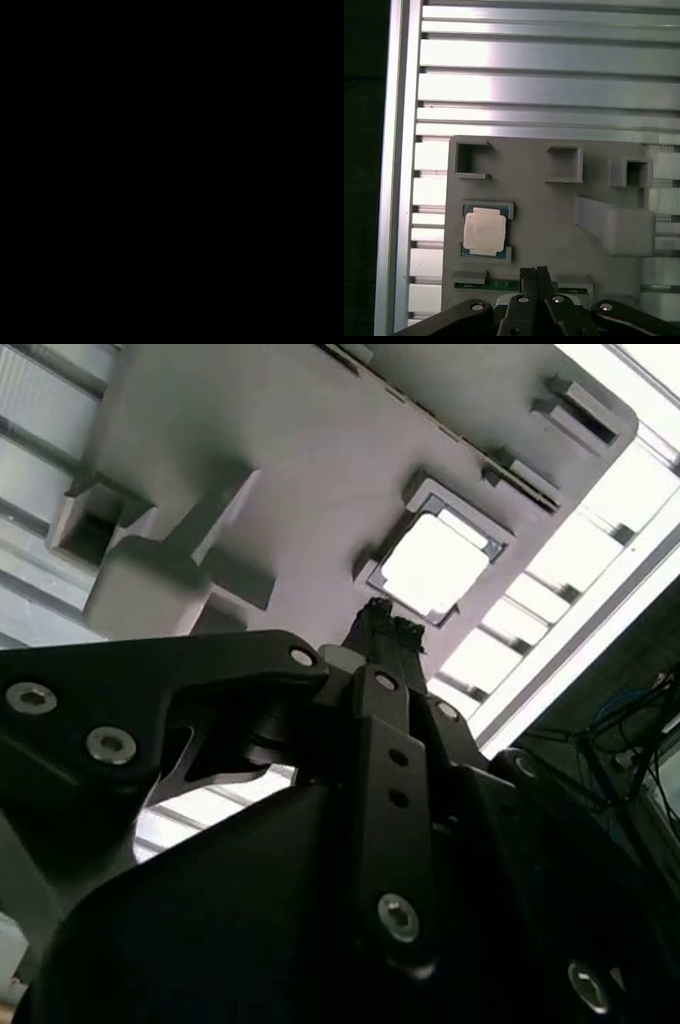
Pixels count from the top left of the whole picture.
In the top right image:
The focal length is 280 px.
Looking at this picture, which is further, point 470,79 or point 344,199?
point 344,199

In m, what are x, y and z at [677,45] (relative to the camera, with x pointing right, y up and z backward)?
(0.192, 0.141, -0.315)

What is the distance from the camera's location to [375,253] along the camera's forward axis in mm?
1156

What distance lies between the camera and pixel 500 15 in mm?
322

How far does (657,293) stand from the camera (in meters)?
0.30

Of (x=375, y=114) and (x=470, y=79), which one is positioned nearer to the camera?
(x=470, y=79)

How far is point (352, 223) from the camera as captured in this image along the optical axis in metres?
1.16

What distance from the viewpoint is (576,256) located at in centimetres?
30.3

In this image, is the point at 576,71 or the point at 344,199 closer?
the point at 576,71

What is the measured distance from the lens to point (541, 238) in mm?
304

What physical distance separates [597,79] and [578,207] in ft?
0.48

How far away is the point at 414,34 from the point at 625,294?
379mm

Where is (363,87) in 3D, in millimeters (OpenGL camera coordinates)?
(-625, 337, -1176)

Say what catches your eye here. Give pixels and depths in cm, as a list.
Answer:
- cpu (485, 233): 29.1 cm

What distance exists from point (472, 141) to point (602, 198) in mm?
154

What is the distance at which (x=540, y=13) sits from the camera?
321 mm

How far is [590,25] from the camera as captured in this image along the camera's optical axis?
31.8 cm

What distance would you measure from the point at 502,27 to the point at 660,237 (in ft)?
0.99
